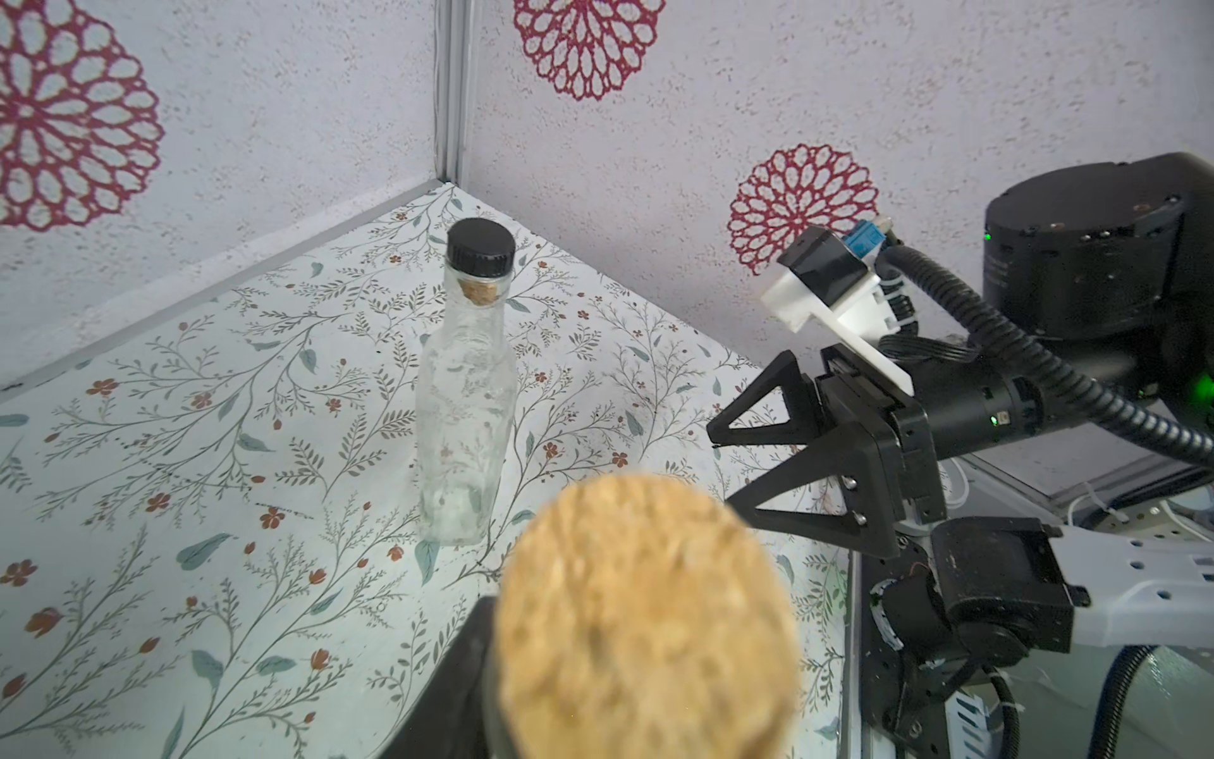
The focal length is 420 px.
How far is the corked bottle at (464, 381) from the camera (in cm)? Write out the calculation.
Actual size: about 5.3 cm
Opposite edges: (418, 381), (516, 381)
Size in pixels = 516 - 418 = 98 px
Depth = focal length * actual size / size in pixels = 420 * 5.3 / 98 = 22.7 cm
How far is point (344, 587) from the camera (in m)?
0.32
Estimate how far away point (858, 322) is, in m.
0.21
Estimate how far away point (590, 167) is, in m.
0.63
